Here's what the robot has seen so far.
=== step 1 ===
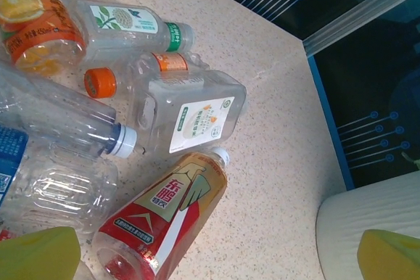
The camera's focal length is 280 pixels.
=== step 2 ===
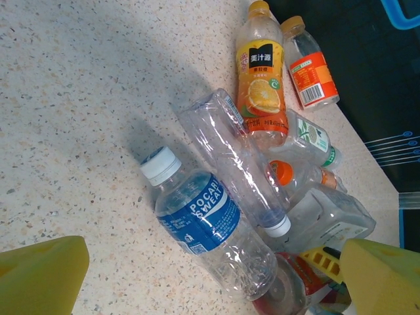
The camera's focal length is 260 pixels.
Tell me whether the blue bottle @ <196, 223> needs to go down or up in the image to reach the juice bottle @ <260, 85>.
up
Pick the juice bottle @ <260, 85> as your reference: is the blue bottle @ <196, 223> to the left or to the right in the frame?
left
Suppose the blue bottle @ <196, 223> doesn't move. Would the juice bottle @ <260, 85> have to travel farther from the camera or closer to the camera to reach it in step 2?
closer
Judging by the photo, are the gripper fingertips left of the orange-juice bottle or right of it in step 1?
right
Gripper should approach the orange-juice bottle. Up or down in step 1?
up
